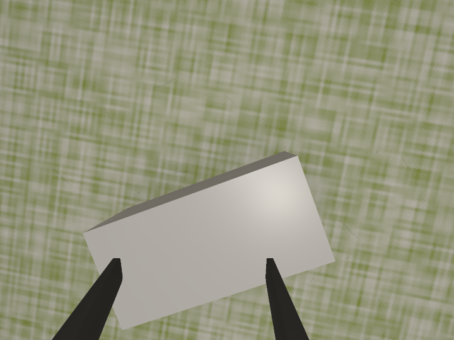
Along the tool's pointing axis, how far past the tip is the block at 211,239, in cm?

2.1 cm.

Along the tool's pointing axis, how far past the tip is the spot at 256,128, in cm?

8.1 cm.

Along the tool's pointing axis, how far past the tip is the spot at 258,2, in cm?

9.9 cm.

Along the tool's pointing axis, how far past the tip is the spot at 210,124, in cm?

8.3 cm.

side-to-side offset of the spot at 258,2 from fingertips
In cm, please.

Right 2.9 cm.

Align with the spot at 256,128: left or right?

Right.

